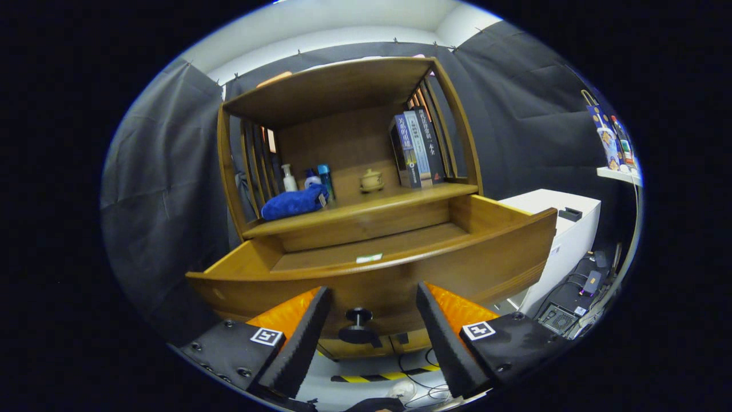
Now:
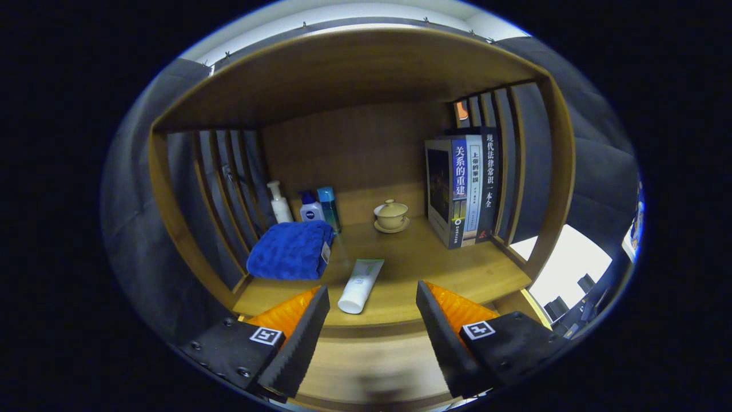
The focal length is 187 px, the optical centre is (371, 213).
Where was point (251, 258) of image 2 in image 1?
[267, 204]
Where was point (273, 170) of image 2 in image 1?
[286, 159]
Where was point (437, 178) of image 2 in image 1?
[397, 146]
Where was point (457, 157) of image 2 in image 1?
[400, 124]
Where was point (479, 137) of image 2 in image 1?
[413, 112]
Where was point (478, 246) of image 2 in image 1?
[436, 184]
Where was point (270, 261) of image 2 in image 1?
[280, 203]
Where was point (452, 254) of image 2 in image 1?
[414, 189]
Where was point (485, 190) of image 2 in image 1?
[426, 143]
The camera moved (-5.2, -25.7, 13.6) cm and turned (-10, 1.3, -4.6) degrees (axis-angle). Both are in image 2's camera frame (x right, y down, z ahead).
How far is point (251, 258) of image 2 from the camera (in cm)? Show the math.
Match in image 1: (267, 204)
Lens distortion: too large to triangulate
Depth ≈ 33.6 cm
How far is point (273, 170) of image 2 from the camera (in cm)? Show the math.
Match in image 1: (286, 159)
Lens distortion: too large to triangulate
Depth ≈ 49.5 cm
